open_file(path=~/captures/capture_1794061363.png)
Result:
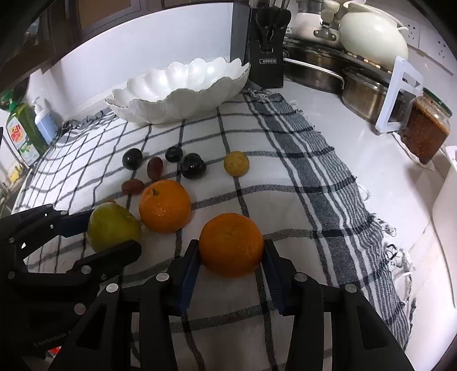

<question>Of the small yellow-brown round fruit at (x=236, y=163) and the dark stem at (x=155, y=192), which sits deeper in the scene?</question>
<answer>the small yellow-brown round fruit</answer>
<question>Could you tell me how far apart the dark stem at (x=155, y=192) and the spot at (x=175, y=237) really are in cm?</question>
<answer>around 4.4 centimetres</answer>
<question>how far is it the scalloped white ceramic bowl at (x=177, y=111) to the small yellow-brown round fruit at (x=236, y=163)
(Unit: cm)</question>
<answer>around 12.9 centimetres</answer>
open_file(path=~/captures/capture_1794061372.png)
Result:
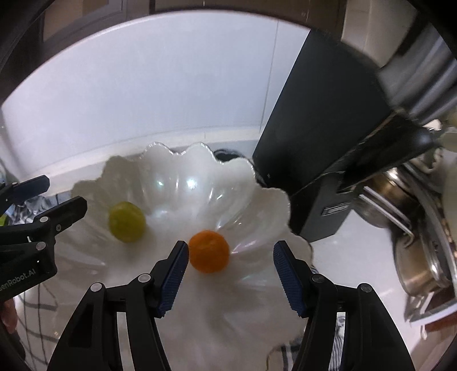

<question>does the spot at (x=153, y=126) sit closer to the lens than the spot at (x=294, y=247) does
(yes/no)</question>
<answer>no</answer>
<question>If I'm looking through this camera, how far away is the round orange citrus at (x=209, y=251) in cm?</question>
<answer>around 16.3 centimetres</answer>
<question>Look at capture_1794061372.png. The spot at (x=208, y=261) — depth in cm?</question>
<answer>around 16.3 centimetres</answer>
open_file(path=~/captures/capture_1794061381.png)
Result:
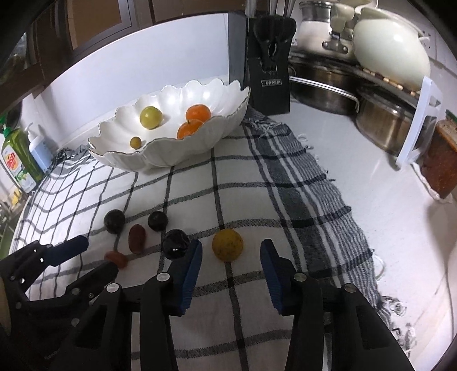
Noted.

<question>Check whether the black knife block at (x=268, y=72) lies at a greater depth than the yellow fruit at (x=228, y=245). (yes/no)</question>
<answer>yes</answer>
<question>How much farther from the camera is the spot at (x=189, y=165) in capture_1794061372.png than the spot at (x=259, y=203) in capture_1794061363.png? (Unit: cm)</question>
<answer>5.7 centimetres</answer>
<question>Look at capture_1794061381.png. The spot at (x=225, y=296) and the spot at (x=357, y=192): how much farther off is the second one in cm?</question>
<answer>around 5.2 centimetres</answer>
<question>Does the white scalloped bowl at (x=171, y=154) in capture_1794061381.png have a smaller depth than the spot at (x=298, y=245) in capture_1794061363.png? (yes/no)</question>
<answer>no</answer>
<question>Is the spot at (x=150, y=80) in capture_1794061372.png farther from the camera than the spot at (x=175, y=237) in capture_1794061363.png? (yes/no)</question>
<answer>yes</answer>
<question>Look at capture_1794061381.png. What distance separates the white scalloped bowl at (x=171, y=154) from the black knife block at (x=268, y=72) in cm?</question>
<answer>around 23.4 centimetres</answer>
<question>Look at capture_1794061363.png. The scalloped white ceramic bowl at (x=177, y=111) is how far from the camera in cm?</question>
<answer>around 22.1 centimetres</answer>
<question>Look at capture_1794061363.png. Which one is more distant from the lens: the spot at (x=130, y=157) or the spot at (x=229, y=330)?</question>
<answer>the spot at (x=130, y=157)</answer>
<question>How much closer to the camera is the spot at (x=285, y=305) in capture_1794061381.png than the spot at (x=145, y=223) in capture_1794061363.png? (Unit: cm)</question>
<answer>6.9 centimetres</answer>
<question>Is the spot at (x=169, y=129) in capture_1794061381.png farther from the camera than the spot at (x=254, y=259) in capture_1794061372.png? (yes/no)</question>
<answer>yes</answer>
